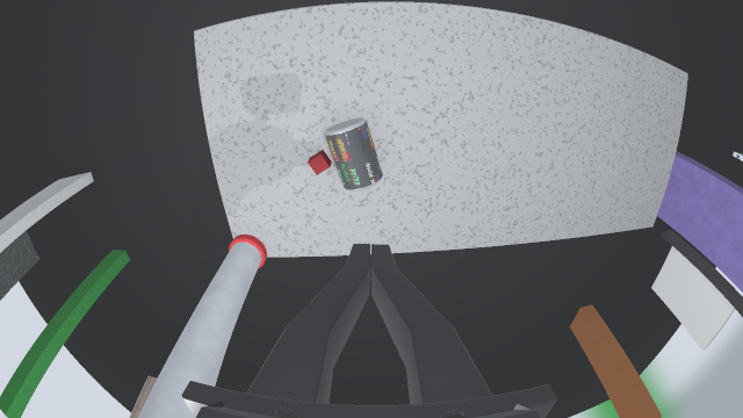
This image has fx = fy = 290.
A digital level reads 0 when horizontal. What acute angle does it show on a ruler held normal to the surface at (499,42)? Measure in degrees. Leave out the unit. 90
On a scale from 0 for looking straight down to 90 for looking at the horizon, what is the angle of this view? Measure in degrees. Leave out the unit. 28
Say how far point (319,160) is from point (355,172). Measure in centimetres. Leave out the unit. 8
